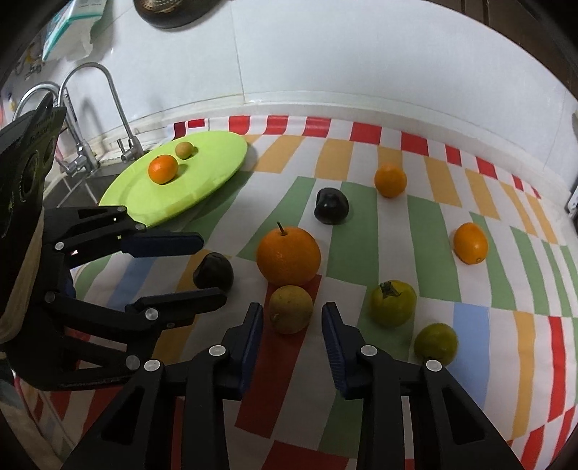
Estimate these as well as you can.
> A tight bounding box around the green tomato at (394, 299) must grow to also include the large orange at (288, 253). Which side edge has to be pushed outward, the left or right one?
left
> Explaining to a person looking back at the camera: is the green tomato at (394, 299) on their right or left relative to the large orange at (288, 253)?
left
> Would it be wrong to say the part of the green plate at (151, 203) is in the left half of the picture?
no
